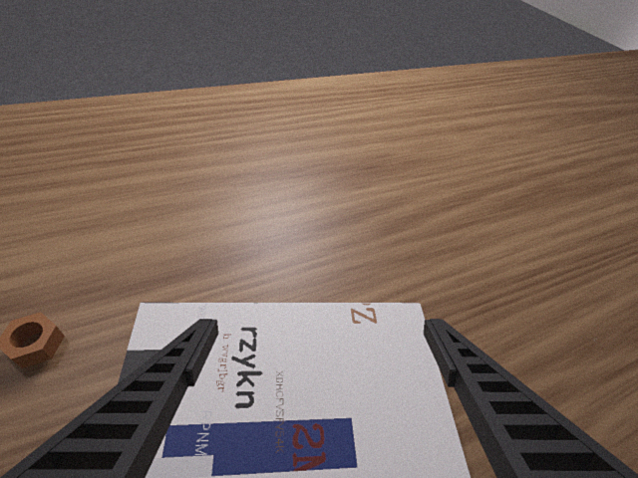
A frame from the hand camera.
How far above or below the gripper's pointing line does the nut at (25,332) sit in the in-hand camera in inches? Down 2.5 inches.
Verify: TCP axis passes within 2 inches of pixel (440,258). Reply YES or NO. NO.
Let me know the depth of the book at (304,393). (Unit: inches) Approximately 7.6 inches.
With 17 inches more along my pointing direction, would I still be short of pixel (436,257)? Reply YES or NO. NO.
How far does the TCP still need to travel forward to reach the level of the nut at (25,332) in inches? Approximately 3.8 inches.
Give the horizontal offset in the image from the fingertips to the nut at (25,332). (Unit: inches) Left 7.0 inches.
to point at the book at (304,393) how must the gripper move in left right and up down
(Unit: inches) Left 0.3 inches, down 3.1 inches.
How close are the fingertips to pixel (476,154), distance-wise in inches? Approximately 15.0 inches.
